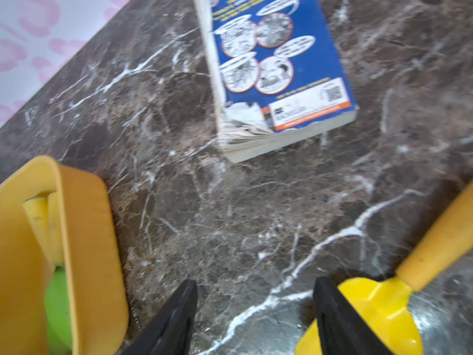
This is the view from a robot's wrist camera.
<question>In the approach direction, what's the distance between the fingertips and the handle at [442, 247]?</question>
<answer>0.047 meters</answer>
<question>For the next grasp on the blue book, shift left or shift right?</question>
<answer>right</answer>
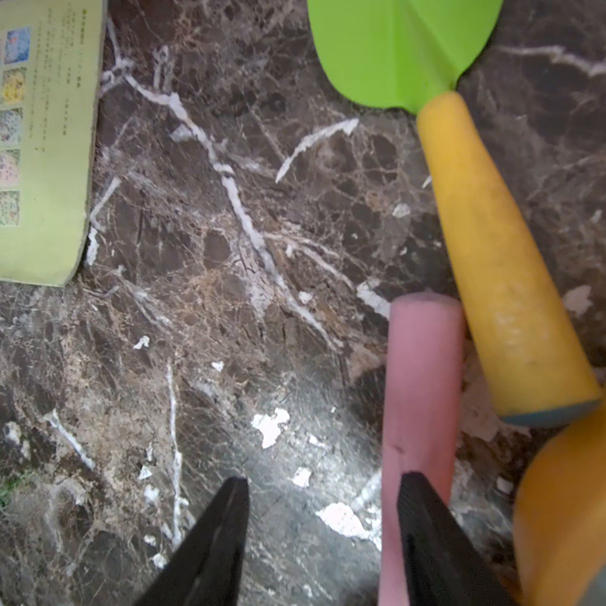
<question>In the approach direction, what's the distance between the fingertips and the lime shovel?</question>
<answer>0.098 meters</answer>
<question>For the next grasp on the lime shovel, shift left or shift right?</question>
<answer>right</answer>
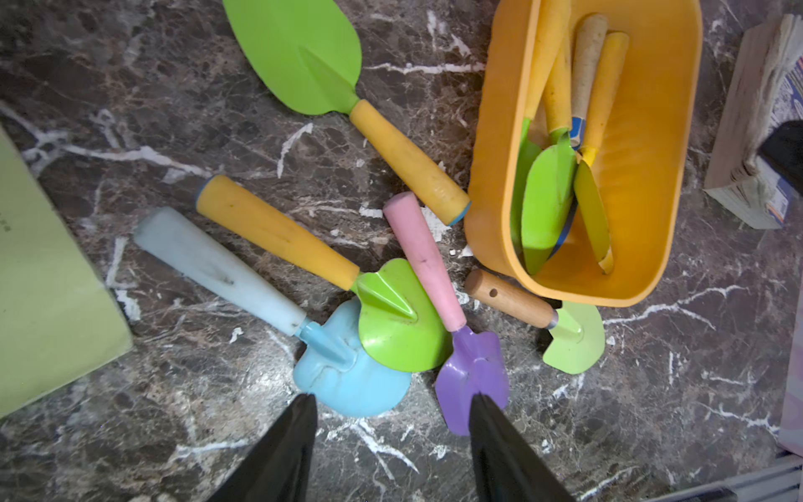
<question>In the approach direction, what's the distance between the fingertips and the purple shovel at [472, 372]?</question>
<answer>0.093 meters</answer>
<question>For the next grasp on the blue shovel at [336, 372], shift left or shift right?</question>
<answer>left</answer>
